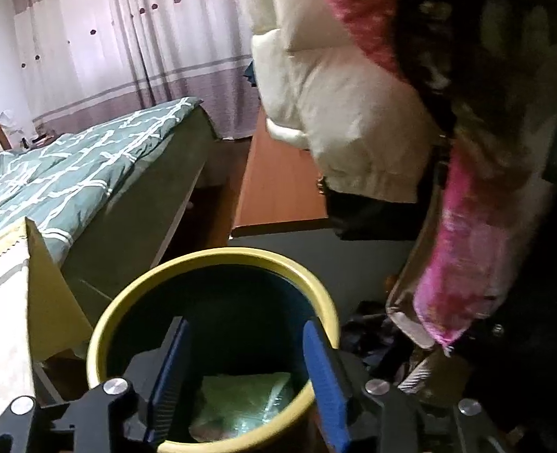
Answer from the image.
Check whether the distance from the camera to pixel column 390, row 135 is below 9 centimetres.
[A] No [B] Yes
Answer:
[A]
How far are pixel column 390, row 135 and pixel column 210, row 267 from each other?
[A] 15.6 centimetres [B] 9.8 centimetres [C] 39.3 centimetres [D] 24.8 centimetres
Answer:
[D]
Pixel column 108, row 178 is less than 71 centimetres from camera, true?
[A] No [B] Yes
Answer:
[A]
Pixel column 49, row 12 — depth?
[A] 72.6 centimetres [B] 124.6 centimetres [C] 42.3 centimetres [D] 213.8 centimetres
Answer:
[D]
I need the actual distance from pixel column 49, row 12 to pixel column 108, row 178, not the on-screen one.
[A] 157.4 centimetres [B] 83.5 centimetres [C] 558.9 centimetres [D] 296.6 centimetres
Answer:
[D]
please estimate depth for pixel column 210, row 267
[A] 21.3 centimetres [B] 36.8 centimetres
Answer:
[B]
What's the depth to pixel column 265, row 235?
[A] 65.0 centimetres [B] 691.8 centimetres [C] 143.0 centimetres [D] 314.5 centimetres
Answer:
[A]
